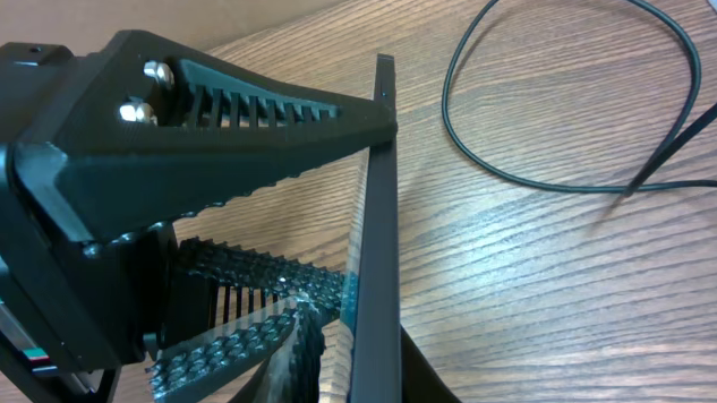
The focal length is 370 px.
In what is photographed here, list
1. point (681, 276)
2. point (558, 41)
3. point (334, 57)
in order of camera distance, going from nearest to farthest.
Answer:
point (681, 276), point (558, 41), point (334, 57)

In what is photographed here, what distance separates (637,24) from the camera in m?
0.304

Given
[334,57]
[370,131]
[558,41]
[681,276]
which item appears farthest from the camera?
[334,57]

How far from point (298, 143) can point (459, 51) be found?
0.296m

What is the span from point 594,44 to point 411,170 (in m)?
0.186

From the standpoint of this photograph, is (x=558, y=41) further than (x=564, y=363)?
Yes

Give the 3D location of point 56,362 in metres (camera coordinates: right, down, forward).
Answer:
(-0.078, 0.041, 0.093)

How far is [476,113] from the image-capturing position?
1.046 ft

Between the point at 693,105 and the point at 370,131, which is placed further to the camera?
the point at 693,105

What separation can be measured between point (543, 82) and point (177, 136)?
320 mm

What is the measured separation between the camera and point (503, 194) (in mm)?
292

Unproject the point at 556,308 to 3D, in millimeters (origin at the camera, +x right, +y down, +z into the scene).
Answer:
(139, 75, 258)

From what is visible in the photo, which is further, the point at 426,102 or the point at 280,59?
the point at 280,59

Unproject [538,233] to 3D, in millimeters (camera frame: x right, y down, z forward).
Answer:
(135, 24, 276)

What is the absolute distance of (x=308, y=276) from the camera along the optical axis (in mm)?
158

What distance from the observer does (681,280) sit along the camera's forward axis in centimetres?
24.3

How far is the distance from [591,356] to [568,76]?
218 millimetres

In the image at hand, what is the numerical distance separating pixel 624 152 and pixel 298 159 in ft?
0.945

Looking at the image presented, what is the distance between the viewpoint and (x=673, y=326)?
237mm

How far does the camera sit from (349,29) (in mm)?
386

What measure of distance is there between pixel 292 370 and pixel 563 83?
0.329 metres

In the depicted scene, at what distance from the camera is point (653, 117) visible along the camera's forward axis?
0.278 meters

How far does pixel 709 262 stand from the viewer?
0.242m
